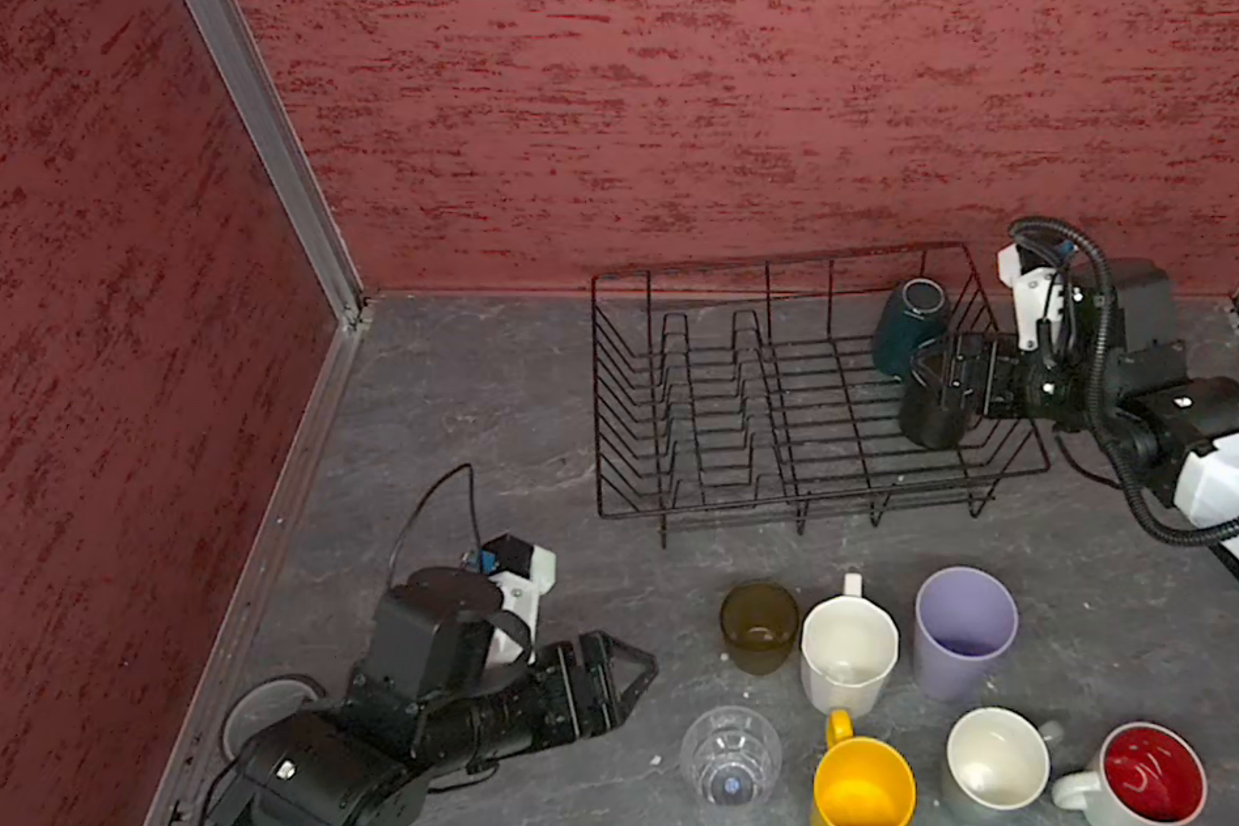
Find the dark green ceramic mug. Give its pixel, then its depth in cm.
(920, 312), 105.0 cm
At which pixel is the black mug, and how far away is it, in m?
(942, 423), 1.057 m
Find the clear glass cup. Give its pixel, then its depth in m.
(732, 755), 0.857 m
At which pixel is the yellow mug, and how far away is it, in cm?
(864, 791), 83.3 cm
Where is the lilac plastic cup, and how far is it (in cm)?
(964, 617), 85.1 cm
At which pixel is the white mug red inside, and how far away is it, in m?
(1151, 779), 0.838 m
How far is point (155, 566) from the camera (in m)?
0.880
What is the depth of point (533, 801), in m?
0.839
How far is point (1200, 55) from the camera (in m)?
1.006
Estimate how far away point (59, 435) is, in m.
0.758
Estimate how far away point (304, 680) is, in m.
0.902
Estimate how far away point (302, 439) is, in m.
1.149
